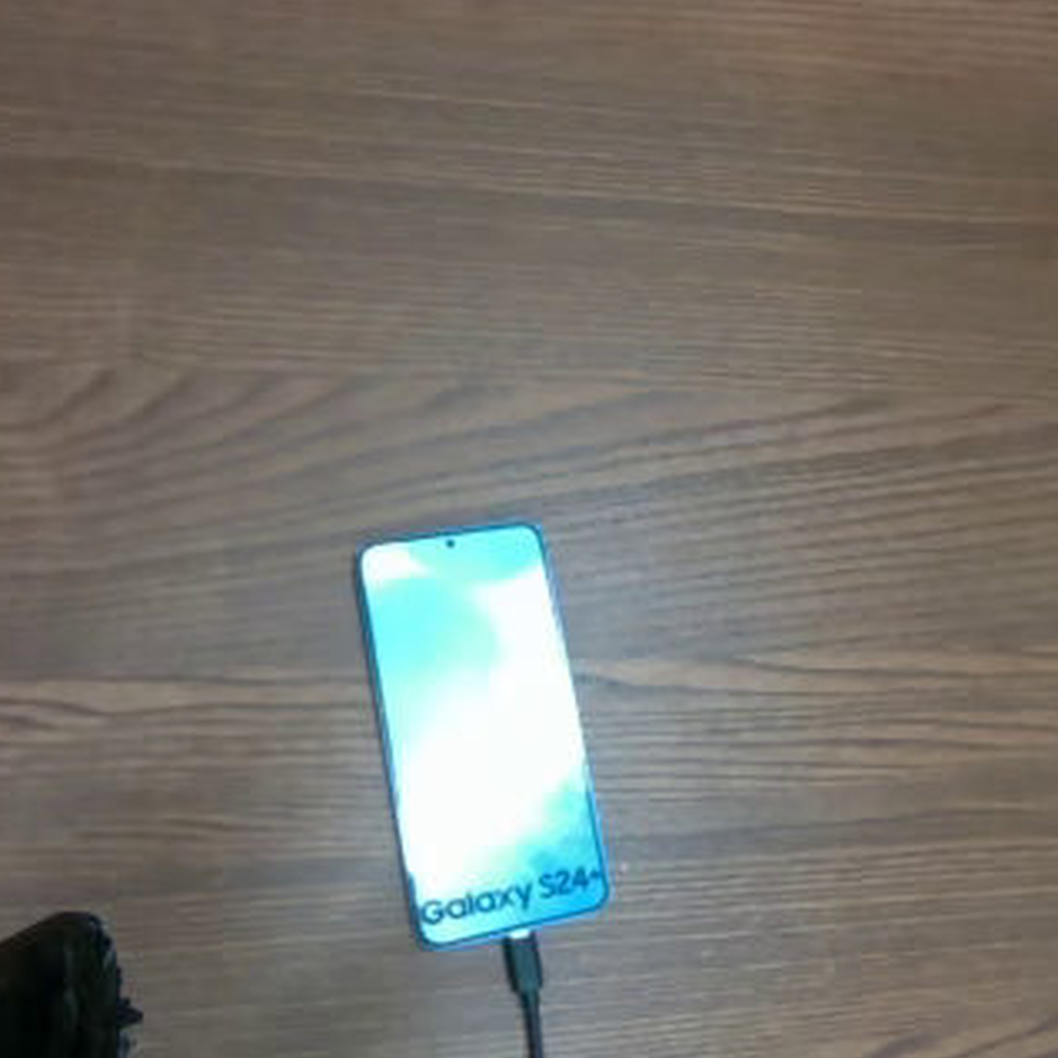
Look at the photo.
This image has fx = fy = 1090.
> Is the phone at pixel (x=460, y=607) more than 18 cm wide, edge to edge?
no
> Distance of the phone at pixel (x=460, y=607) from the lens? Reply in plain English.
About 42.9 cm.
> Tell me the actual length of the phone at pixel (x=460, y=607). Reply in plain English.
around 15.6 cm
